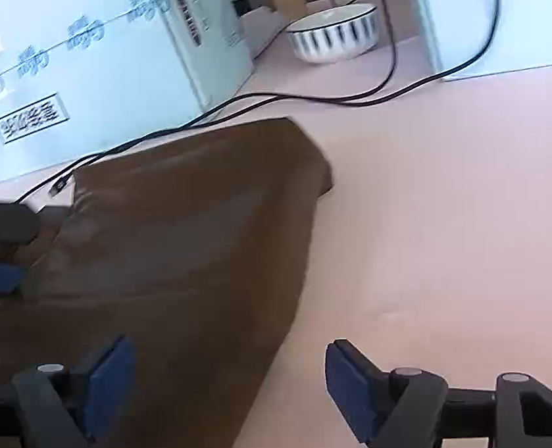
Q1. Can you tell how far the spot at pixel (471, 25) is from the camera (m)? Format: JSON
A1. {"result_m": 0.365}

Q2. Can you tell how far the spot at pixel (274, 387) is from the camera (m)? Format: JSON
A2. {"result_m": 0.186}

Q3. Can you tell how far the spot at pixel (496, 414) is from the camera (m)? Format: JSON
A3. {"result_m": 0.076}

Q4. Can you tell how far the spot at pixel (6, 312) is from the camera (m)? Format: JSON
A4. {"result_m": 0.234}

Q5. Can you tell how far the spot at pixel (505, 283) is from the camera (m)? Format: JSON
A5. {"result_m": 0.198}

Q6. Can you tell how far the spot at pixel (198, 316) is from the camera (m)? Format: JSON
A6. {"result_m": 0.181}

